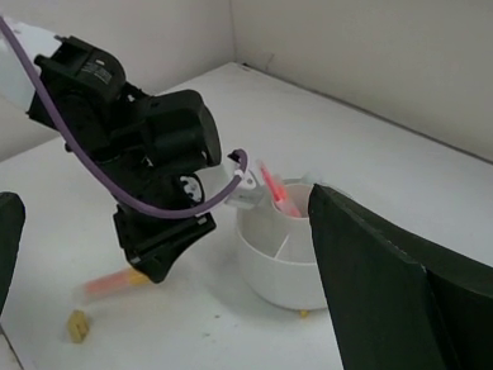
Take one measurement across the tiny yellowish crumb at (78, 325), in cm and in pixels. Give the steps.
True size: about 3.5 cm
Opposite edges: (78, 311), (78, 342)
Size in the image = 342 - 311 = 31 px
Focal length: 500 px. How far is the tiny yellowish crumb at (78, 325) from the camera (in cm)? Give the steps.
Depth = focal length * true size / size in the image = 500 * 3.5 / 31 = 56.5 cm
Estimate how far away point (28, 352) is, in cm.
56.5
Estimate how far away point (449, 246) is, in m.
0.62
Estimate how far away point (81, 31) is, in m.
0.95
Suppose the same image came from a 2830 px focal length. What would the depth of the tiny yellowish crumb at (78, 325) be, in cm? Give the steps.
Depth = focal length * true size / size in the image = 2830 * 3.5 / 31 = 319.5 cm
